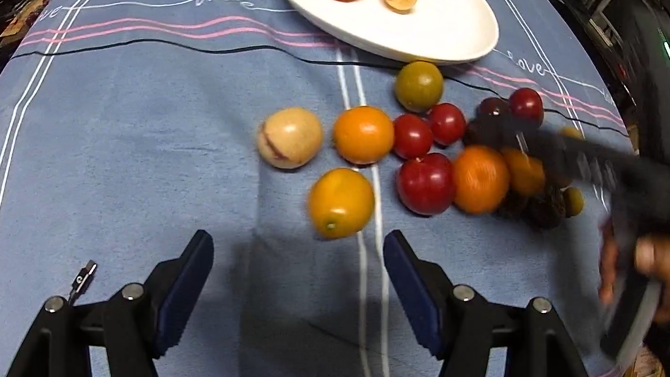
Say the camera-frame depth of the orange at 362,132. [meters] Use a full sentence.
The distance between the lens and the orange at 362,132 is 0.173 meters.
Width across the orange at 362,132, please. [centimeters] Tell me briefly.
Measured across, the orange at 362,132 comes to 3.8 centimeters.
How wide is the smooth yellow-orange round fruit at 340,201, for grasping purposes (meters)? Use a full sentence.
The real-world width of the smooth yellow-orange round fruit at 340,201 is close to 0.038 meters.
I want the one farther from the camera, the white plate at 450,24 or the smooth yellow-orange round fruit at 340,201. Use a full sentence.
Measured from the camera, the farther of the white plate at 450,24 and the smooth yellow-orange round fruit at 340,201 is the white plate.
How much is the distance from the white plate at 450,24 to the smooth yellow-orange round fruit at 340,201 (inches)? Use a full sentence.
Measured in 3D, the distance from the white plate at 450,24 to the smooth yellow-orange round fruit at 340,201 is 10.2 inches.
